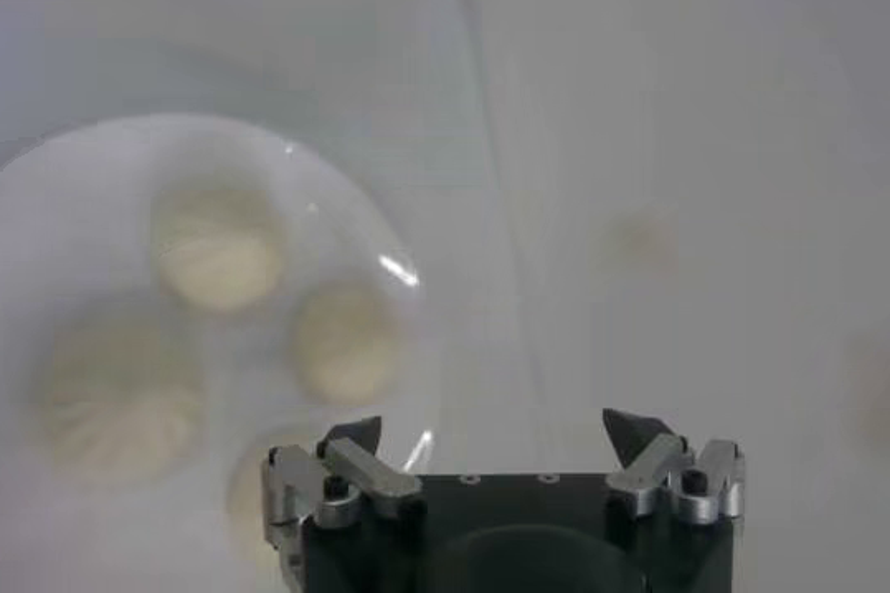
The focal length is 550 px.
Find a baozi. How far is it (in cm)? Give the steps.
Pixel: (345, 342)
Opposite edges: (348, 286), (348, 403)
Apparent span = 403 - 286 = 117 px
Physical span ≈ 8.8 cm
Depth = focal length · physical span / apparent span = 550 · 8.8 / 117 = 41.4 cm
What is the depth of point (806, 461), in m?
0.40
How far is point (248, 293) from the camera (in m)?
0.36
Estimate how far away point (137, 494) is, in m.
0.29
